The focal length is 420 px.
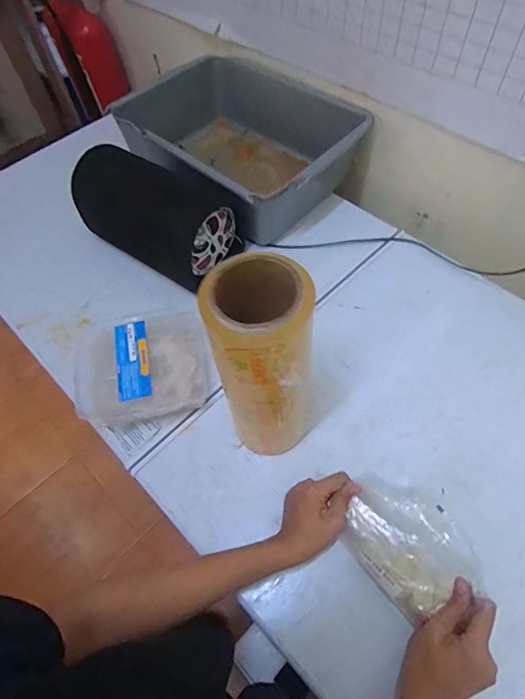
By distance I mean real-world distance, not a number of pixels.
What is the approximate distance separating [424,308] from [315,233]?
0.842 feet

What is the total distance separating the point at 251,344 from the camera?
0.38 m

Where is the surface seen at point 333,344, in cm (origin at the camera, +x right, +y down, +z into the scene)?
(11.7, -0.8, 70.3)

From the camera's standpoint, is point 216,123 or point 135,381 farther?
point 216,123

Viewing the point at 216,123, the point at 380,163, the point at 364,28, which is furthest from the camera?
the point at 216,123

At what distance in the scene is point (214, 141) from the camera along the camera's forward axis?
1.01 m

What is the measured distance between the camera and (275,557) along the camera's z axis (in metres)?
0.49

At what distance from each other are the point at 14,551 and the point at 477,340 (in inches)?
58.29

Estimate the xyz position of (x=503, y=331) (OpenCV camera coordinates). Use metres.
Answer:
(0.403, -0.030, 0.707)

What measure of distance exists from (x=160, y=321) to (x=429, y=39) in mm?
623

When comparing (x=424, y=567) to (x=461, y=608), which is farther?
(x=424, y=567)

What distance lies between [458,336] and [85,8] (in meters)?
1.32

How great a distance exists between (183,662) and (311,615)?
176 millimetres

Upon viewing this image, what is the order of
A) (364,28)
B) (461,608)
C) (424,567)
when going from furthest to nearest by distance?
(364,28) → (424,567) → (461,608)

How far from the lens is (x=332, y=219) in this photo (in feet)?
2.81

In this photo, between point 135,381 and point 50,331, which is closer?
point 135,381

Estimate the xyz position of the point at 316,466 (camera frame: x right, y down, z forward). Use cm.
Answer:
(7.8, 16.8, 61.0)

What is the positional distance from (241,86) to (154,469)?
0.91m

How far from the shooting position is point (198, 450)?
63.9 cm

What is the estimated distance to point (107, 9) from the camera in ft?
3.99

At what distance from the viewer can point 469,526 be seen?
56.6cm

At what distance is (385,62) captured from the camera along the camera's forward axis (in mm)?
757

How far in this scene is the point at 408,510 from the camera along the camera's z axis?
0.52m
